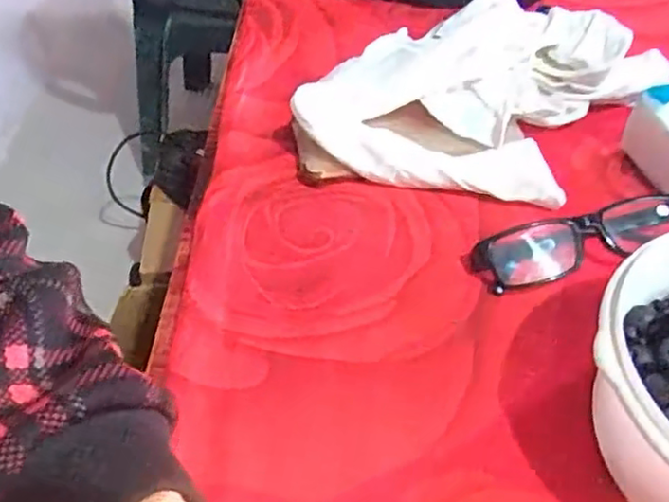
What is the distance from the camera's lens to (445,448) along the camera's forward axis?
1.056 feet

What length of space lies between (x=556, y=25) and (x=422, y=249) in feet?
0.715

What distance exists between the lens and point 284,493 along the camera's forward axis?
0.992ft

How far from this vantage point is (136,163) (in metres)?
1.158

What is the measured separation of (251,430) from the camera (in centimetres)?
32.5

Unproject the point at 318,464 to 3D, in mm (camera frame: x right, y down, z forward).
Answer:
(-7, 100, 313)

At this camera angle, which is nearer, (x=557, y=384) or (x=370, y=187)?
(x=557, y=384)

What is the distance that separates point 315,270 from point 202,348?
8.0 cm

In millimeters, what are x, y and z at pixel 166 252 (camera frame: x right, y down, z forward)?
(-224, 2, 902)

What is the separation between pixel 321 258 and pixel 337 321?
0.048 meters

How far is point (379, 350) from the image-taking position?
14.09 inches

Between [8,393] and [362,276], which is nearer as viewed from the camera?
[8,393]

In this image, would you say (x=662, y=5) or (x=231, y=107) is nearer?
(x=231, y=107)

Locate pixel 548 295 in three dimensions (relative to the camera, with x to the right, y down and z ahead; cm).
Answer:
(12.5, 2.6, 38.4)

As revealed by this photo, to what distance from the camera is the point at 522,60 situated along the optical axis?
487 millimetres

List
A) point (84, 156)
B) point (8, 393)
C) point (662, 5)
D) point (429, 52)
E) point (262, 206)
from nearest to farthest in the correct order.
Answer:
point (8, 393)
point (262, 206)
point (429, 52)
point (662, 5)
point (84, 156)

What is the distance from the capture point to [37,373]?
0.257 metres

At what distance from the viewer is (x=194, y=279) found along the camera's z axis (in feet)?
1.280

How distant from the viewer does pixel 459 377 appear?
35.0 centimetres

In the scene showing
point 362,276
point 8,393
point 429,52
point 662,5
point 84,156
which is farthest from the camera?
point 84,156

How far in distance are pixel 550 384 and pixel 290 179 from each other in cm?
22.2

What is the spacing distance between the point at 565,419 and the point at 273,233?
0.201 meters

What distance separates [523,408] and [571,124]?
0.250 metres
